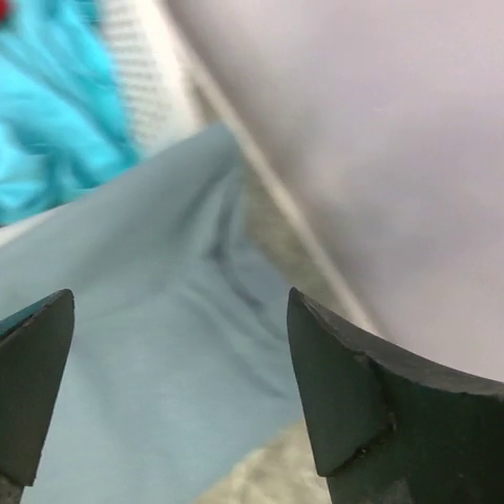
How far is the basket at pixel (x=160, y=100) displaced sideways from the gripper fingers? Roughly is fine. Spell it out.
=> left by two centimetres
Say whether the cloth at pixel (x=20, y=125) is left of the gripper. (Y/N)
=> Y
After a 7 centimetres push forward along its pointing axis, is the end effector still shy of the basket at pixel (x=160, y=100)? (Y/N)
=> Y
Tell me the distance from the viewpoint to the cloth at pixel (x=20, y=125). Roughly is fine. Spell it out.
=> twenty-nine centimetres
